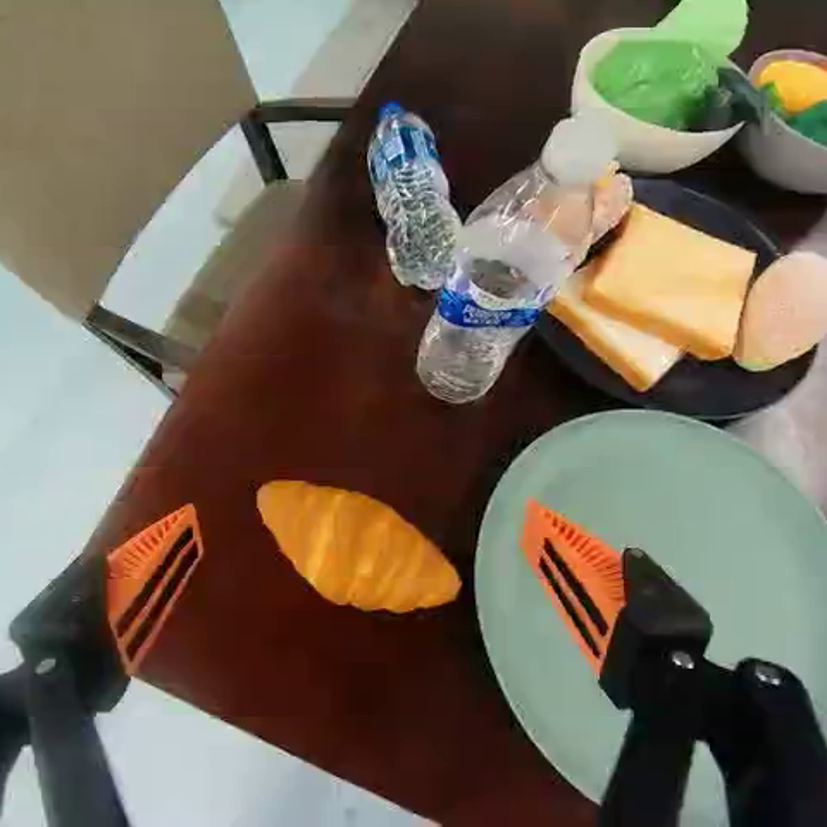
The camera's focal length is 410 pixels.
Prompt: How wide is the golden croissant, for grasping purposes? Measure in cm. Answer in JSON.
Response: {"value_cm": 6.7}

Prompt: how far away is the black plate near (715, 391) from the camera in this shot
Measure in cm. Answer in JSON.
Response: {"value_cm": 32.6}

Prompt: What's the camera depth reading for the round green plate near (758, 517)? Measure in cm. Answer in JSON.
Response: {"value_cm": 29.1}

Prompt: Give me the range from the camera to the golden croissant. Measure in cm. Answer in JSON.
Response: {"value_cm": 25.0}

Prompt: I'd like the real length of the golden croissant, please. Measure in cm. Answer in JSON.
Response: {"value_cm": 13.0}

